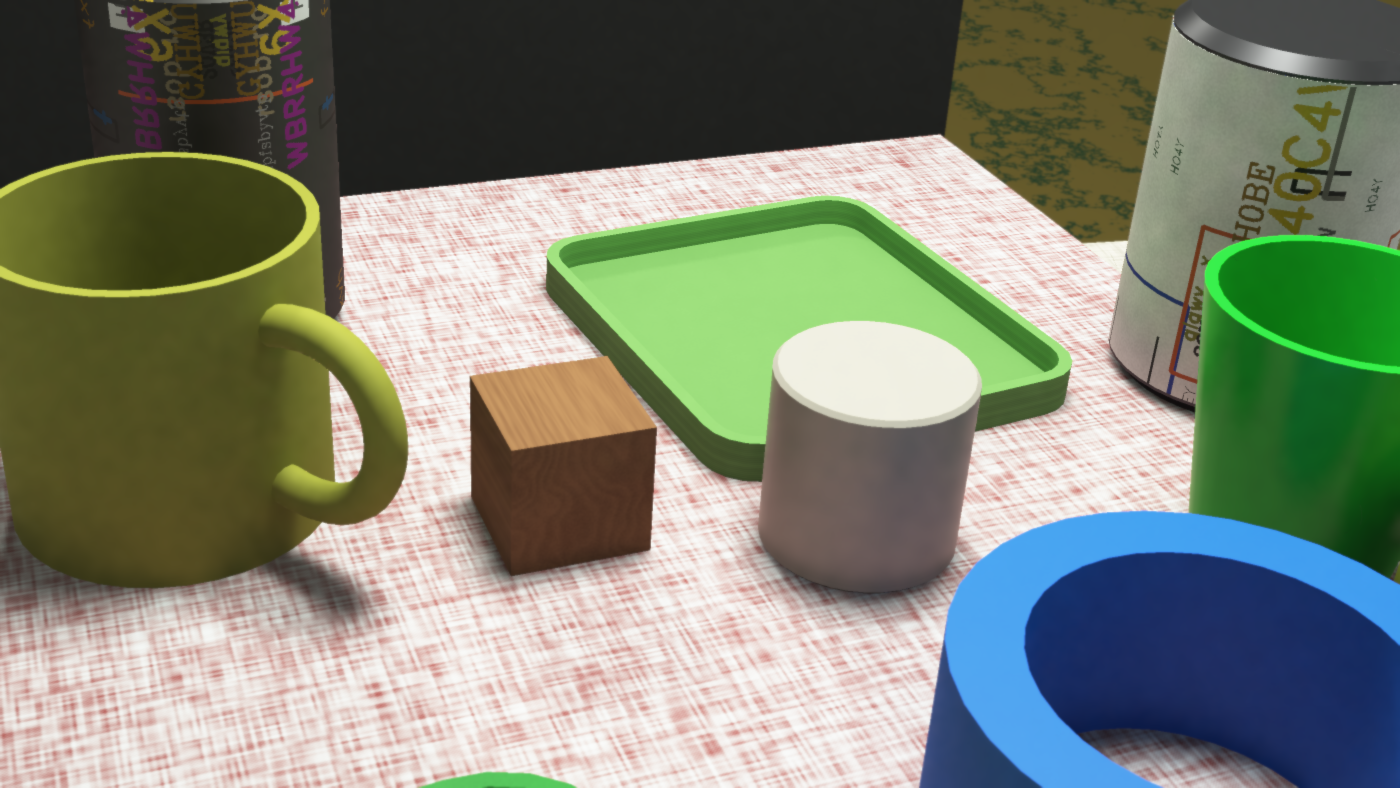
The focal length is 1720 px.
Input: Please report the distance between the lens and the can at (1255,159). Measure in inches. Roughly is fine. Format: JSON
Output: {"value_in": 18}
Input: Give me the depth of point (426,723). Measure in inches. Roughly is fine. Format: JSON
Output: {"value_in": 15}
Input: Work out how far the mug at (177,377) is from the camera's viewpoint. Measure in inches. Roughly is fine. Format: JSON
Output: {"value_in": 15}
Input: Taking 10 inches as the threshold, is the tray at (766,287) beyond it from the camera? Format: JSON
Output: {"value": true}
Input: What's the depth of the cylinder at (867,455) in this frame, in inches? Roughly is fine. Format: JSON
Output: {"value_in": 16}
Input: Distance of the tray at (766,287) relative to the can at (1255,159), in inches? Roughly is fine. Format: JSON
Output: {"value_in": 6}
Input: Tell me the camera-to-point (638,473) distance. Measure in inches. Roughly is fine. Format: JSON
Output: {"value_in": 16}
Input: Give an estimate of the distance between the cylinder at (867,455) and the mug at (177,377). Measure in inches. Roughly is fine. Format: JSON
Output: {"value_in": 6}
